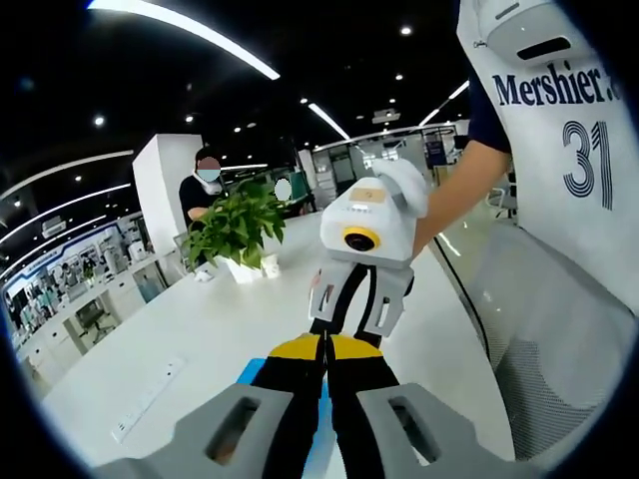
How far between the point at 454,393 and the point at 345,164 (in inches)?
215.86

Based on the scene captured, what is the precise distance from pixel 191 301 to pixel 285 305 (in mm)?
424

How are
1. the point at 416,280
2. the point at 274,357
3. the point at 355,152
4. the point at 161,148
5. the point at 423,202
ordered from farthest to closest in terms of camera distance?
the point at 355,152
the point at 161,148
the point at 416,280
the point at 423,202
the point at 274,357

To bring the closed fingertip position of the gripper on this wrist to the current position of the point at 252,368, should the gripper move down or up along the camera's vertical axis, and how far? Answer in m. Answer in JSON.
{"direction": "down", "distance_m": 0.135}

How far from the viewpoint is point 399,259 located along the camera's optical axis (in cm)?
16.1

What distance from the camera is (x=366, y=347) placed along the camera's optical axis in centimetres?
8.9

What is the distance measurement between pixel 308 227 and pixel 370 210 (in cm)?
123.2

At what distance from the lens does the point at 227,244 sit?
59.2 cm

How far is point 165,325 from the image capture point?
501 mm

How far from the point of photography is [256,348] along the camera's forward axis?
0.37 meters

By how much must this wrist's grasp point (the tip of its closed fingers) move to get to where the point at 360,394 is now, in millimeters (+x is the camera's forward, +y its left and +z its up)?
(-62, -9, 9)

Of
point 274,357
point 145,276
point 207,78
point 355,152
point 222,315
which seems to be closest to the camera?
point 274,357

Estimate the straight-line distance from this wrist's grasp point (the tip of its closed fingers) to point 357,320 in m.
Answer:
0.30

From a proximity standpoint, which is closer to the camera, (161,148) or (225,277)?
(225,277)

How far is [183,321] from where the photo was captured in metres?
0.52

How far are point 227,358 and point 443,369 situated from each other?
390mm

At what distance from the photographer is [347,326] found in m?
0.38

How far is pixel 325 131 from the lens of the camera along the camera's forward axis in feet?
15.96

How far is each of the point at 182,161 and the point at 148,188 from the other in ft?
2.35

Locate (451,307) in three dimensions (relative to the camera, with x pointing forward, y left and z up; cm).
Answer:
(33.2, -24.5, -12.8)

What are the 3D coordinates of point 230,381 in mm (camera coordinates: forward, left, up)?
(286, 165, -252)

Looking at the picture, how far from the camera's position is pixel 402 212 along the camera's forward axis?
150 mm

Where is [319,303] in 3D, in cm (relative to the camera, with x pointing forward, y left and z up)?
(18.2, 0.4, -5.6)

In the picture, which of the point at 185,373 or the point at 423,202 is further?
the point at 185,373

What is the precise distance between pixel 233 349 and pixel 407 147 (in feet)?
19.04

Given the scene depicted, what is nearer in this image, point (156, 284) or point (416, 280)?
point (416, 280)

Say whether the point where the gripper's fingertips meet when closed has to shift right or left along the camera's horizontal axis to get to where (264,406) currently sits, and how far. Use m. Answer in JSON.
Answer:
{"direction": "left", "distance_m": 0.021}
